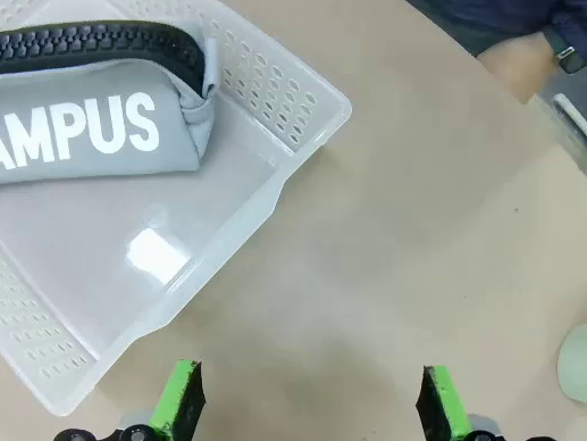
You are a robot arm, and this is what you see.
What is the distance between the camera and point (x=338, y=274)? Roughly 262 mm.
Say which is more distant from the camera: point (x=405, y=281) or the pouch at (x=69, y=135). Point (x=405, y=281).
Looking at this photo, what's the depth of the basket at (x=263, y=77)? Roughly 231 mm.
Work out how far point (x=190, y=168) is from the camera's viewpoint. Roughly 250 mm.
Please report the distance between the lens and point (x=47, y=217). Roughly 242 mm.
